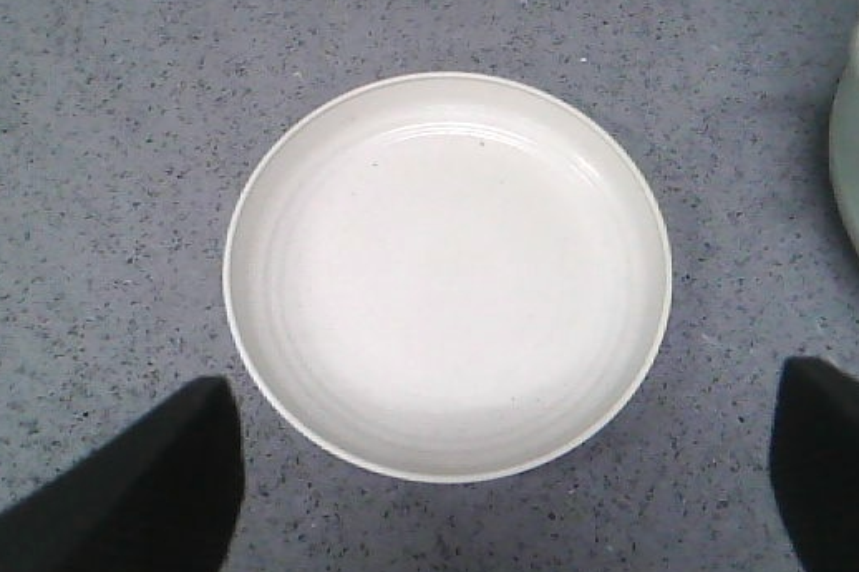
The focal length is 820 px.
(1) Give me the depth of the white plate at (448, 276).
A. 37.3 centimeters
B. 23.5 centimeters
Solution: A
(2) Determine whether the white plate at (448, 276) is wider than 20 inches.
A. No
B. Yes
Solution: A
